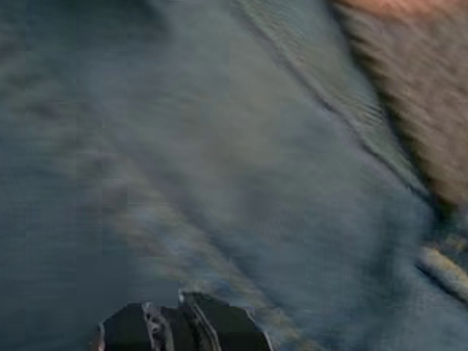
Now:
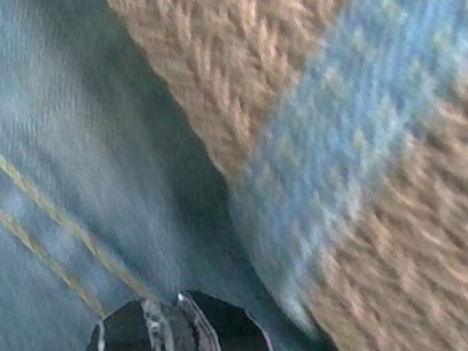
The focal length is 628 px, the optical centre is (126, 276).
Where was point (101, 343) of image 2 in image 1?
on the gripper
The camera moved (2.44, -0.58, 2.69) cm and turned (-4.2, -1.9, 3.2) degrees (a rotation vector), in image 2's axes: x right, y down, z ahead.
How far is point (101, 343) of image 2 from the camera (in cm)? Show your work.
In image 1: it moves with the camera, so can't triangulate
Depth: about 7.4 cm
